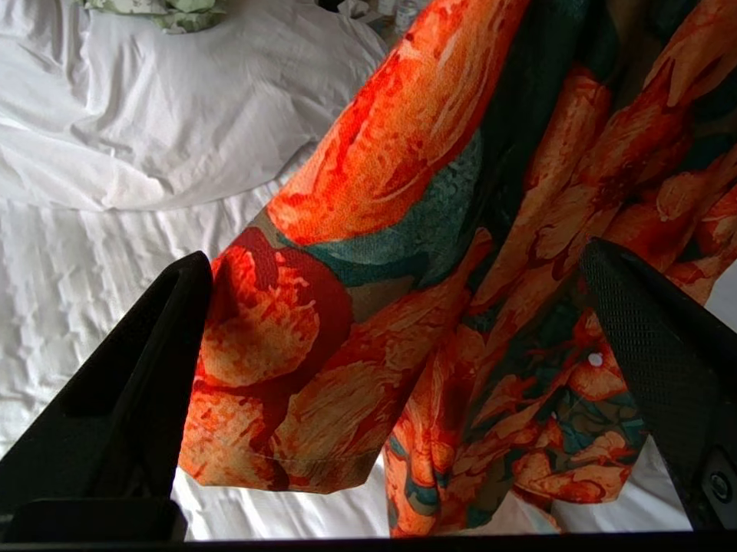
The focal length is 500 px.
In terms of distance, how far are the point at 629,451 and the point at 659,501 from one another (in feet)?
0.73

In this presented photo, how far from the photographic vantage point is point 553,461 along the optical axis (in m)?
0.52

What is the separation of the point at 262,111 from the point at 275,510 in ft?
2.25

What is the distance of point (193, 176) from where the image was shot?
0.89 meters

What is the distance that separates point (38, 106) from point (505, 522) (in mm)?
935

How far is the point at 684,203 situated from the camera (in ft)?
0.76

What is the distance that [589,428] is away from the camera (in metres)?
0.46

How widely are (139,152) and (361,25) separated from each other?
0.66m

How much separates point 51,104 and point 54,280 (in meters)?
0.29

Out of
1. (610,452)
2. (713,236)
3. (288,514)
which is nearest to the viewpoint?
(713,236)

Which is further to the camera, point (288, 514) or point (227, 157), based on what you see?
point (227, 157)

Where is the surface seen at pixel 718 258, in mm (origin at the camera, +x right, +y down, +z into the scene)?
(216, -11, 310)

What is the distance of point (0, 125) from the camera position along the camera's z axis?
2.661ft

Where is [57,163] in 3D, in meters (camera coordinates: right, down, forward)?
(-0.534, -0.192, 0.829)

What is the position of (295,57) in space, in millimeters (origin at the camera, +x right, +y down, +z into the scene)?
(-146, -432, 978)

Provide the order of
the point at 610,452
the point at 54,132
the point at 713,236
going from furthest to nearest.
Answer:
the point at 54,132 → the point at 610,452 → the point at 713,236

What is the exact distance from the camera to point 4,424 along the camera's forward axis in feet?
2.02

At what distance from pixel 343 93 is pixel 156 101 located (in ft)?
1.30

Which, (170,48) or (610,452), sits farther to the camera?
(170,48)

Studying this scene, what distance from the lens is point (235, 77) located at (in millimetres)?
888

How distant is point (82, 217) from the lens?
879mm

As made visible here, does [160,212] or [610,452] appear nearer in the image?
[610,452]

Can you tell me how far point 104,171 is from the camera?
83.8cm
